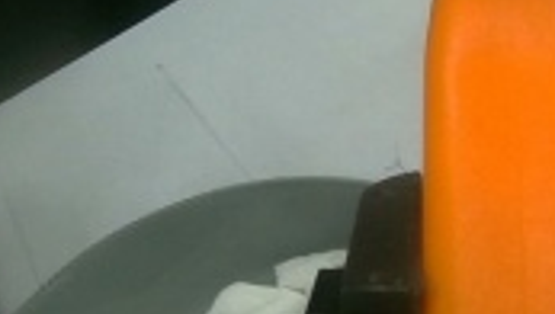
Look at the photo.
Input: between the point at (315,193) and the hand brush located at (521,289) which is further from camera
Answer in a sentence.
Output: When the point at (315,193) and the hand brush located at (521,289) are compared by camera distance, the farther is the point at (315,193).
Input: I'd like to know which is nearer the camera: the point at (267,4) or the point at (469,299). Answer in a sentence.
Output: Between the point at (267,4) and the point at (469,299), the lens is nearest to the point at (469,299).
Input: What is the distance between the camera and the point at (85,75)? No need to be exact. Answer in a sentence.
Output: From where the picture was taken, the point at (85,75) is about 0.40 m away.
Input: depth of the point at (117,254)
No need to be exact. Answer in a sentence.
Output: Seen from the camera, the point at (117,254) lies at a depth of 0.26 m.
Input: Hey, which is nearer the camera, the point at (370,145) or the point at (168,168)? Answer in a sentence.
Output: Between the point at (370,145) and the point at (168,168), the lens is nearest to the point at (370,145).
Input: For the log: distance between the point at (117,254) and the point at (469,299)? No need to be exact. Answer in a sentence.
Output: The distance separating the point at (117,254) and the point at (469,299) is roughly 0.20 m.
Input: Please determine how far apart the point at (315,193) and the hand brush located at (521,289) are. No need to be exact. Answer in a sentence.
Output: The Euclidean distance from the point at (315,193) to the hand brush located at (521,289) measures 0.19 m.
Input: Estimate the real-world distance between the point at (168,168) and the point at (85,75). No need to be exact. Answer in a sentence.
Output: The 3D distance between the point at (168,168) and the point at (85,75) comes to 0.10 m.
